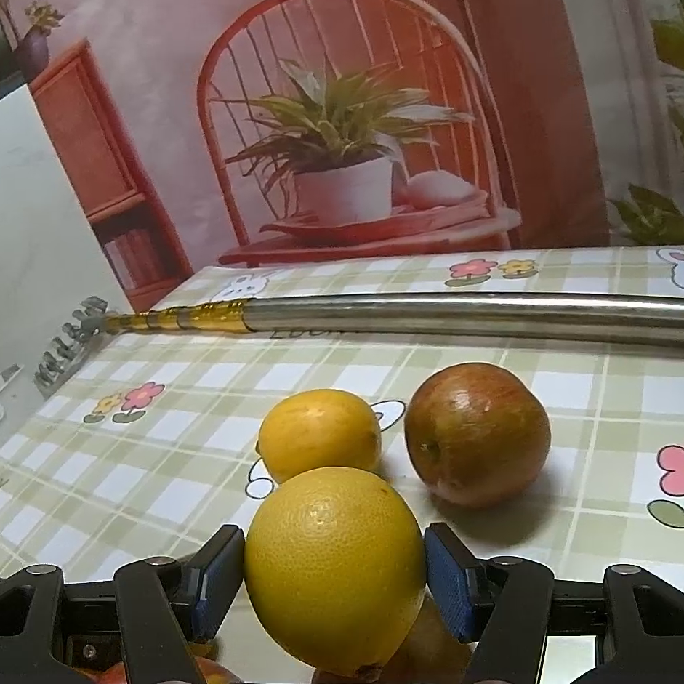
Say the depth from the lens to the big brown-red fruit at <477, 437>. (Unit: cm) It's roughly 21.7 centimetres from the lens.
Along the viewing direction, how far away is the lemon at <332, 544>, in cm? Estimated at 12.6 centimetres.
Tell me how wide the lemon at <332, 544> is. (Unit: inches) Roughly 1.8 inches.
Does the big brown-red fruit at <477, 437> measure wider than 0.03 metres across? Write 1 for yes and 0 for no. 1
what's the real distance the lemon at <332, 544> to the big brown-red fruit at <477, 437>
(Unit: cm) Best guess: 11.0 centimetres.
